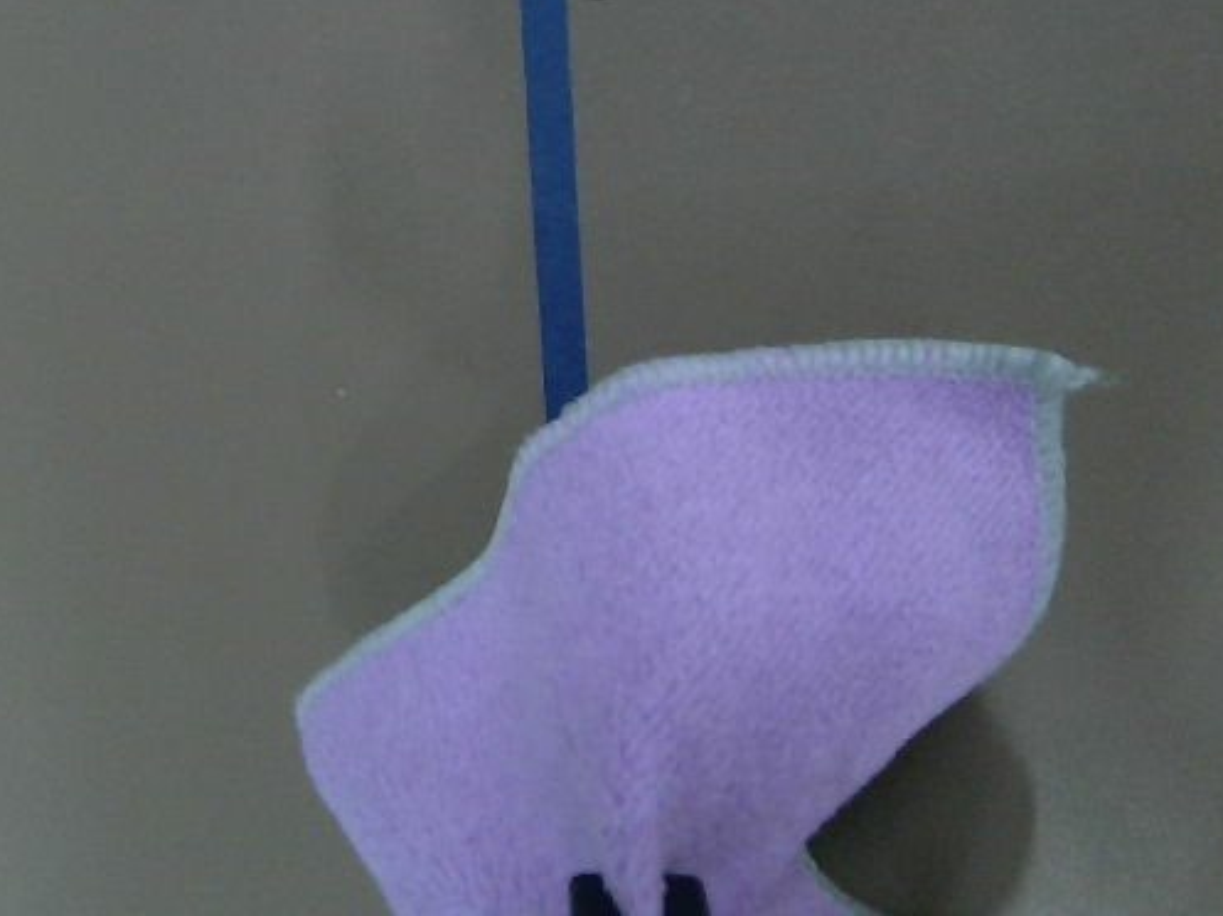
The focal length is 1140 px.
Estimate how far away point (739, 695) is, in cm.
17.7
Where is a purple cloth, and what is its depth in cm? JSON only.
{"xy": [761, 557], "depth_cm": 18.2}
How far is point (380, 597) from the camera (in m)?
0.267
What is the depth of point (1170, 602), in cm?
22.2
